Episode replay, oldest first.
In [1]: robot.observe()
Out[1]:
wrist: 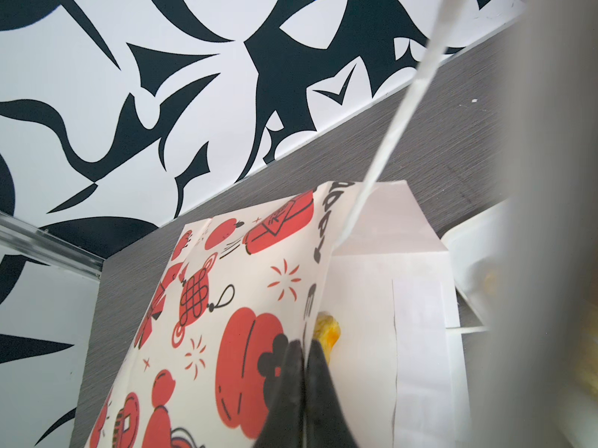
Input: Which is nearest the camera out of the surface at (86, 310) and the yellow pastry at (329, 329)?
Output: The yellow pastry at (329, 329).
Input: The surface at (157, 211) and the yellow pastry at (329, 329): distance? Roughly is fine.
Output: 0.42 m.
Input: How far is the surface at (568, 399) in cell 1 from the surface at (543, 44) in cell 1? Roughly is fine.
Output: 0.46 m.
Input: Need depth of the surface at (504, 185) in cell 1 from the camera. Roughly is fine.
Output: 0.30 m.
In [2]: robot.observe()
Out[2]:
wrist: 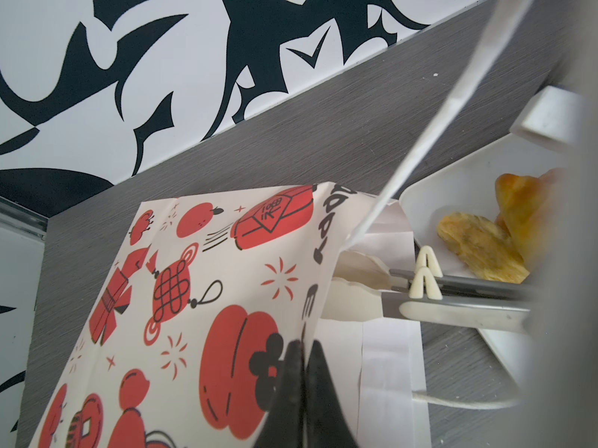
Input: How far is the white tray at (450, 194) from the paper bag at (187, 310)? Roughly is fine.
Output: 0.31 m.
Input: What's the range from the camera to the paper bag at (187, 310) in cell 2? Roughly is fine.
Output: 0.15 m.
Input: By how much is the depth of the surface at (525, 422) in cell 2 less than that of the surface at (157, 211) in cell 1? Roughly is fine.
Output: 0.29 m.
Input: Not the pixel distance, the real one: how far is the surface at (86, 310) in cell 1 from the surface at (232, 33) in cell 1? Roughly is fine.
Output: 0.55 m.
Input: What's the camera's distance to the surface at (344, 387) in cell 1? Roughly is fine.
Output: 0.24 m.
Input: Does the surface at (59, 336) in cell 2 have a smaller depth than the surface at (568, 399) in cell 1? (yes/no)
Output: No.
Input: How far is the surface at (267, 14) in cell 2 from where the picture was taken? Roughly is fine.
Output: 0.38 m.
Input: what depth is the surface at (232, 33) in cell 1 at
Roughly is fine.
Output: 0.35 m.
